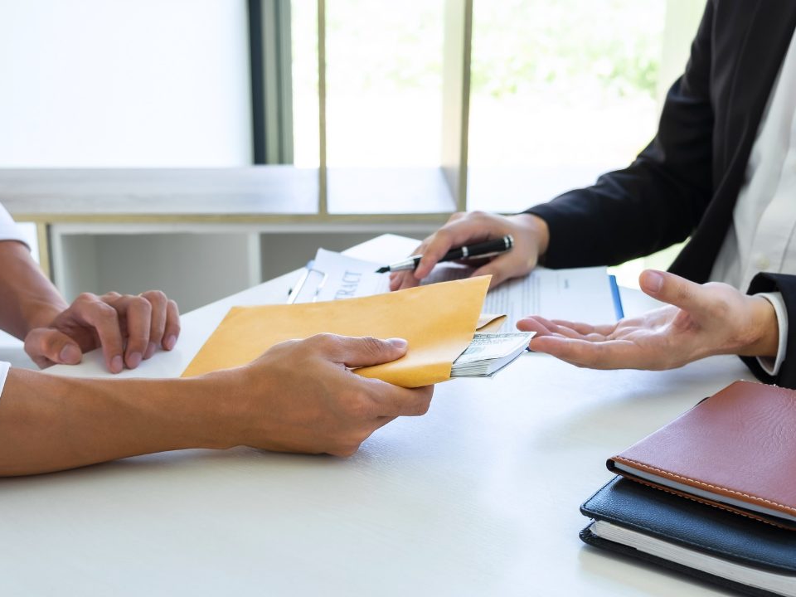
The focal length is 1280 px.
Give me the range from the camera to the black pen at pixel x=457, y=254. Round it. about 120 cm
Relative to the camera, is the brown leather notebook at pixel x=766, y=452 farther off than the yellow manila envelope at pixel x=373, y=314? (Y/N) N
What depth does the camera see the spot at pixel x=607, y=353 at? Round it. about 97 cm
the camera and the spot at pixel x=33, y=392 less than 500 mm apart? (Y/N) N
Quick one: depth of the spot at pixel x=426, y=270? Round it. about 118 cm
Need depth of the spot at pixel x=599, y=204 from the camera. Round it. about 135 cm
